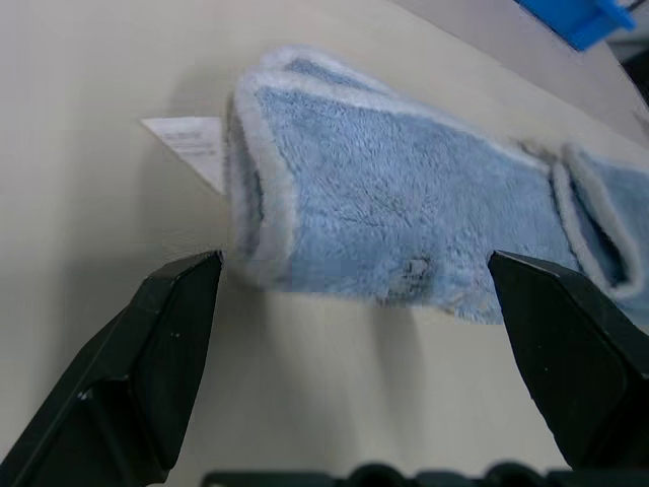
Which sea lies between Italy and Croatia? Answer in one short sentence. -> The Adriatic Sea lies between Italy and Croatia.
Depth reading at the surface at (366, 370)? No need to be exact. Spell it out. -> one hundred twenty-six millimetres
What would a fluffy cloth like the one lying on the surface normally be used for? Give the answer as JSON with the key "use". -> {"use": "wiping, cleaning or drying things"}
How far back from the lens is the white label seen at (188, 141)? No need to be exact. Spell it out. -> one hundred twenty-three millimetres
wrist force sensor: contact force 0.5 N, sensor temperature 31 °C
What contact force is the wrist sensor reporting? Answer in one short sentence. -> The wrist sensor reports a contact force of 0.5 N.
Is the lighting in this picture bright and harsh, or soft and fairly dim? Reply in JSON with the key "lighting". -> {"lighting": "soft and fairly dim"}
How far is it from the white label seen at (188, 141) over to the surface at (366, 370)? No need to be exact. Spell it out. -> ninety-one millimetres
How far from the camera would you say the surface at (278, 341) is? No need to be exact. Spell it out. -> one hundred thirteen millimetres
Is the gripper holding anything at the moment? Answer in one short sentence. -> No, its jaws are open and nothing is held between them.
